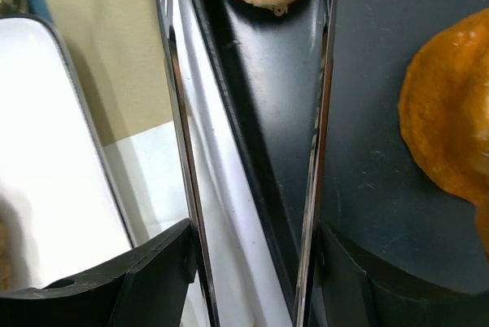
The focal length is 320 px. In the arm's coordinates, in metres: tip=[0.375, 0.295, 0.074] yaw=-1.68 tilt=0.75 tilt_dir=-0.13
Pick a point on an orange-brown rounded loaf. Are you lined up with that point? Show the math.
Orange-brown rounded loaf: at (461, 86)
Spot straight below the gripper: (257, 206)
Error right in the picture ≈ 0.091 m
Error up in the picture ≈ 0.064 m
Picture right, in the arm's axes = (cos(yaw), sin(yaw)) = (cos(-1.68), sin(-1.68)) = (-0.109, -0.994)
Picture up, in the arm's axes = (-sin(yaw), cos(yaw)) = (0.994, -0.109)
Move = error right × picture right + error up × picture up = 0.091 × (-0.109, -0.994) + 0.064 × (0.994, -0.109) = (0.054, -0.097) m
Target = tip + move = (0.375, 0.295) + (0.054, -0.097) = (0.429, 0.198) m
Distance to move = √(0.054² + (-0.097)²) = 0.111 m
Lined up (within 0.02 m)? 0.111 ≥ 0.02, so no
